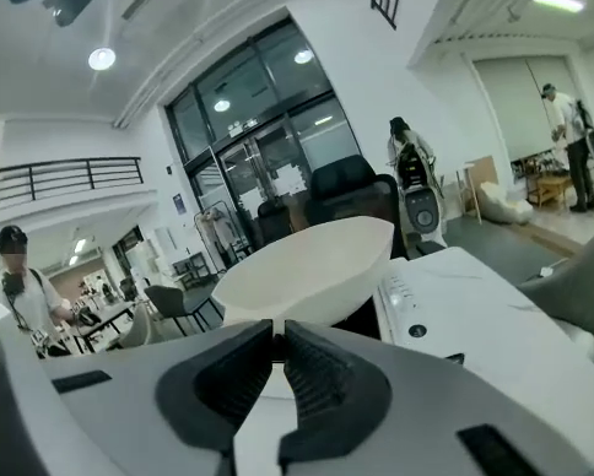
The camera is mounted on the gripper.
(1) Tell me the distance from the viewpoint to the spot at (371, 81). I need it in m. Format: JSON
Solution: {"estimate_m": 2.081}
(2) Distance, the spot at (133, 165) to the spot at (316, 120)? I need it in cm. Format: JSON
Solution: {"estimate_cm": 429.5}
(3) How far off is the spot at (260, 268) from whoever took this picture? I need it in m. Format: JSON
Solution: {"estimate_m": 0.378}
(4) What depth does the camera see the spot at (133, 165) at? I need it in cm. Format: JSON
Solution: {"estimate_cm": 329.1}
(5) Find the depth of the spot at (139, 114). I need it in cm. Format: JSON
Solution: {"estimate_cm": 299.5}
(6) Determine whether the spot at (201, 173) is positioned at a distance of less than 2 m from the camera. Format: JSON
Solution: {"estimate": false}
